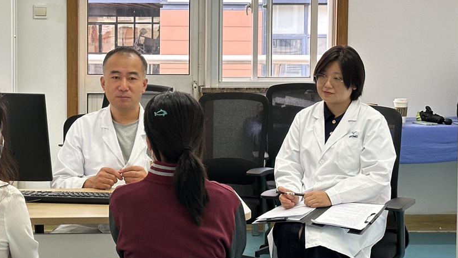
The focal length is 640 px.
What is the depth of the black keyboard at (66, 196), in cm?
232.4
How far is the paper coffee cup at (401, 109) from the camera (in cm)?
437.5
